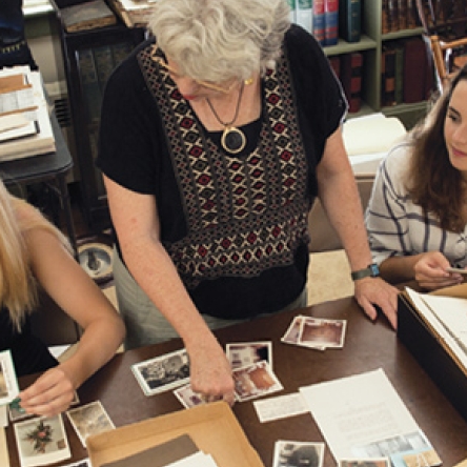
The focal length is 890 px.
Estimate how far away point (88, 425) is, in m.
1.623
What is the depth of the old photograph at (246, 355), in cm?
176.3
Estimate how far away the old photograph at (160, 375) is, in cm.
172.5
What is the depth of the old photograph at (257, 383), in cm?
168.8
